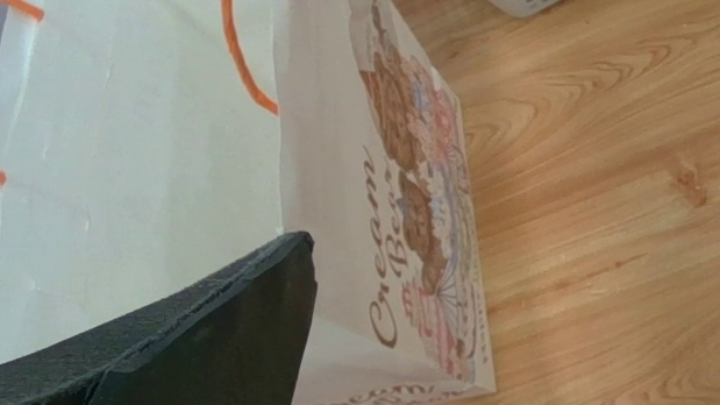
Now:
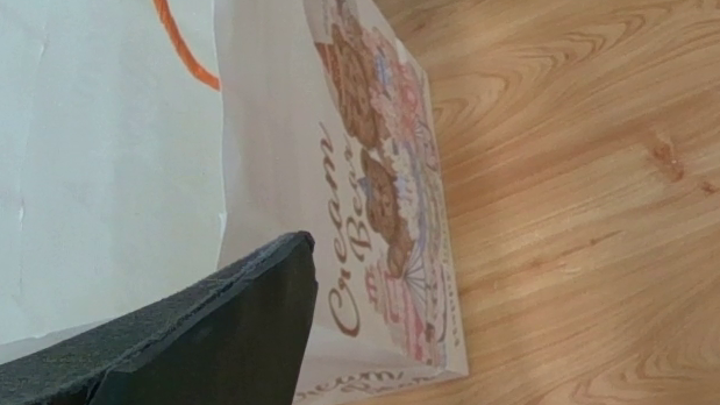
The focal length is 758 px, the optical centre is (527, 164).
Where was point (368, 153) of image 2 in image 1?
[405, 174]
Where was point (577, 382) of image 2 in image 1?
[601, 400]
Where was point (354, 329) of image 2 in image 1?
[391, 342]
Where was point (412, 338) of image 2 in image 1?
[444, 352]
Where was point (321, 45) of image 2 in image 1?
[365, 73]
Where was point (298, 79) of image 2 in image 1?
[344, 105]
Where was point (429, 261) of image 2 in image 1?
[460, 279]
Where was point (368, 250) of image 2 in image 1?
[404, 267]
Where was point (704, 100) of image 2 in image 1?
out of view
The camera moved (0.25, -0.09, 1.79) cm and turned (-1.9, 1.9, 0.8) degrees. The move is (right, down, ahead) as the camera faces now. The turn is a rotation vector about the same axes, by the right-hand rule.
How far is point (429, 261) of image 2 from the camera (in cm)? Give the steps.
In image 1: (460, 279)
Lens distortion: small
With the camera's turn undone = (460, 279) rotated by (1.9, -1.9, -0.8) degrees = (436, 255)
Disparity in x = 436 - 429 = 7 px, too small to triangulate
Depth ~ 42.3 cm
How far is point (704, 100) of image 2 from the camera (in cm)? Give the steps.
In image 1: out of view, so can't triangulate
Depth ~ 47.8 cm
